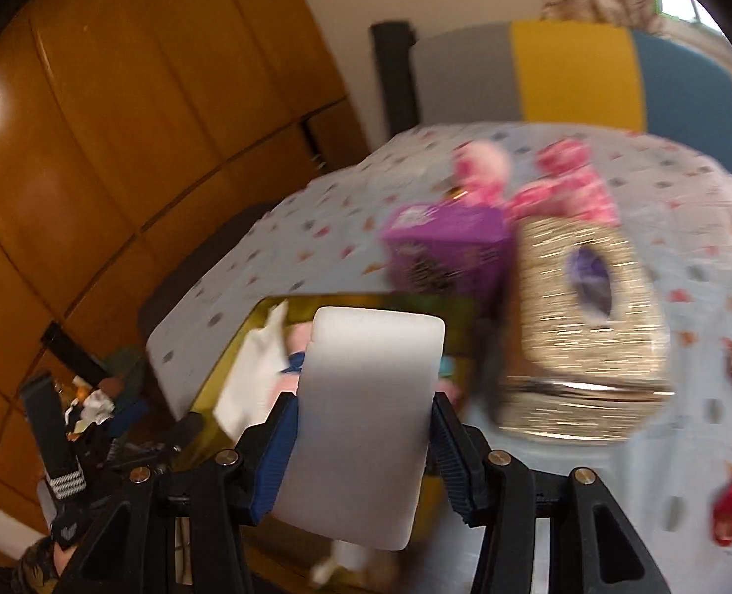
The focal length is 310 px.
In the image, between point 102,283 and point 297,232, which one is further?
point 102,283

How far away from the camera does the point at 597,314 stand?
15.2 centimetres

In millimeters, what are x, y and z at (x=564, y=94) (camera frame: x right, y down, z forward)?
(541, -567, 564)

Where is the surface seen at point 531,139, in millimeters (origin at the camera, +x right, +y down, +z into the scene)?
(363, -353, 537)

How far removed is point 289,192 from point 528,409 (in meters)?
1.192

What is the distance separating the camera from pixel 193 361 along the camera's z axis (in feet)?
1.427

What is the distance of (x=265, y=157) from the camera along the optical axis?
1.044 meters

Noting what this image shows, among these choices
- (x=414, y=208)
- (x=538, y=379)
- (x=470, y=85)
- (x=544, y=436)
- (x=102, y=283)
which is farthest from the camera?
(x=470, y=85)

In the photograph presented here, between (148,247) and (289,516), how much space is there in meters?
0.982

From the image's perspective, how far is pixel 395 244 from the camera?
0.957 ft

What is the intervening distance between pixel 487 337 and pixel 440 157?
18.82 inches

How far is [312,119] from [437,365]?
1.340 m

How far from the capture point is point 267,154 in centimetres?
104.6

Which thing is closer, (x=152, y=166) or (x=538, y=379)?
(x=538, y=379)

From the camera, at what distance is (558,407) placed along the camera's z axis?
0.488ft

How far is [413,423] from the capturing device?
100 millimetres

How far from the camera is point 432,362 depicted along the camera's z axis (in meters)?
0.107
